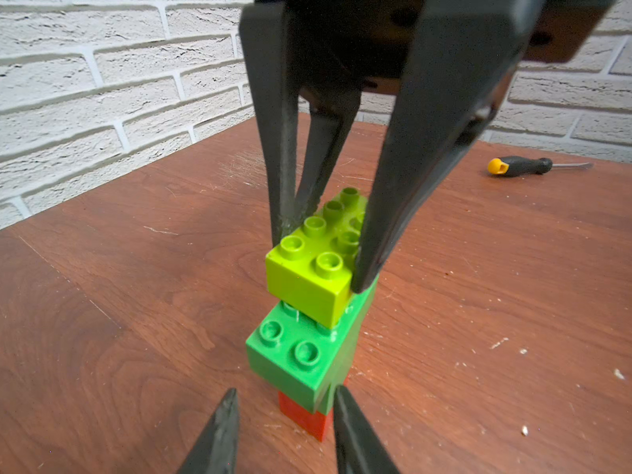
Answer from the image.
In this image, the depth of point (271, 431) is roughly 6.3 inches.
The range from the camera to point (171, 221) is 12.9 inches.
Of point (219, 315) and point (491, 395), the more remote from the camera is point (219, 315).
Comparing point (241, 153) with point (339, 394), the object at greater depth is point (241, 153).
Relative to the camera, point (395, 277) sits at a depth of 10.3 inches.
